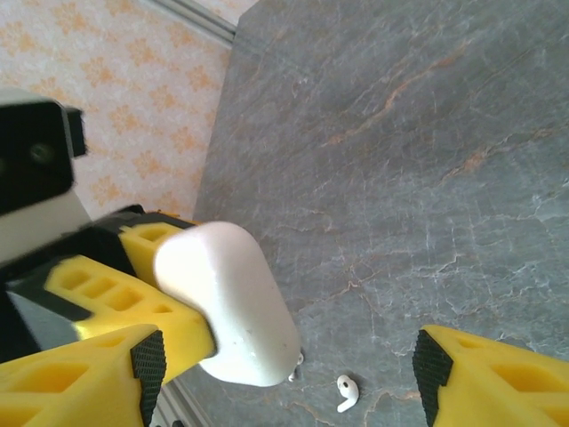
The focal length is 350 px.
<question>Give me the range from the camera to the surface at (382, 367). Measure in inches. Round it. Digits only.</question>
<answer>11</answer>
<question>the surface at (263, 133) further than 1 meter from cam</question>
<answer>no</answer>
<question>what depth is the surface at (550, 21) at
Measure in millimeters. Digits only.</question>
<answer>237</answer>
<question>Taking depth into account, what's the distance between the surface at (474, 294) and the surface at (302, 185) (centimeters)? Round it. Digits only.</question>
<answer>23</answer>
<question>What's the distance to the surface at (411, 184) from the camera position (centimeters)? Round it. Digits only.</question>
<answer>30</answer>
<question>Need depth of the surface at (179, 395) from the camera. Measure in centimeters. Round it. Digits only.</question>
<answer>58</answer>
